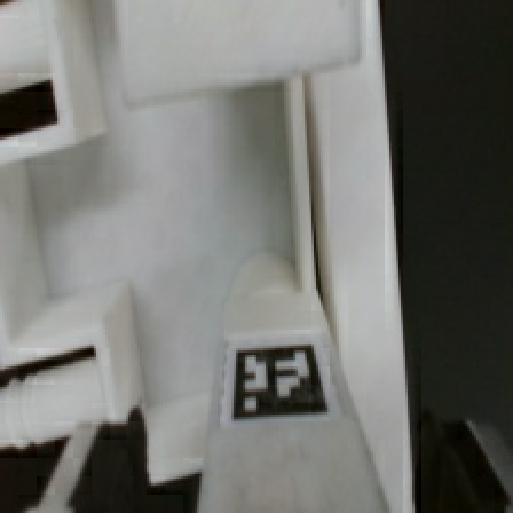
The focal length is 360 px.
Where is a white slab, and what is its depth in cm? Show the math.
Location: (170, 46)
Edge pixels: (122, 51), (356, 51)
Size in pixels = 356 − 122 = 234 px
Real size ≈ 3.0 cm
Depth = focal length × real size ÷ size in pixels = 360 × 3.0 ÷ 234 = 4.6 cm
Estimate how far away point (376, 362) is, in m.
0.12
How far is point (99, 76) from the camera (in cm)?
12.9
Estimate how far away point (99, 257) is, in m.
0.14
